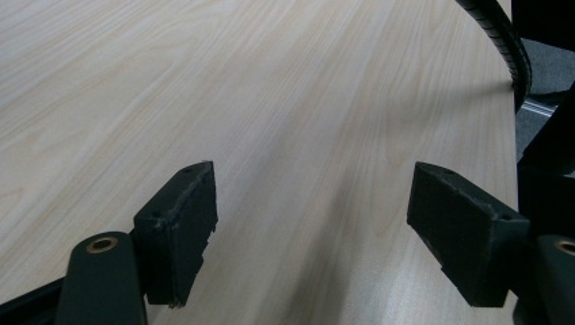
Question: Measure the table seen at column 271, row 102 to the spot at pixel column 132, row 110, straight line. (Unit: centimeters)
Answer: 8.6 cm

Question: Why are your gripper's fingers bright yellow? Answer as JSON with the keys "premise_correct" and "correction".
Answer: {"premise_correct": false, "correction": "The gripper's fingers are black, not bright yellow."}

Question: what depth is the table seen at column 271, row 102 at
(Unit: centimeters)
Answer: 19.0 cm

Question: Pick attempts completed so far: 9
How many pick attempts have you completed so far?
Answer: 9 pick attempts

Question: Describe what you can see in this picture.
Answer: Two dark gripper fingers are held open over a bare, pale wood-grain tabletop, with a black cable-like object and a bit of grey floor at the upper right.

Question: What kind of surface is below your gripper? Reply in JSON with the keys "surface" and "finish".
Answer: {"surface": "tabletop", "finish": "light wood grain"}

Question: The spot at pixel column 214, row 257 — depth in centimeters?
Answer: 13.4 cm

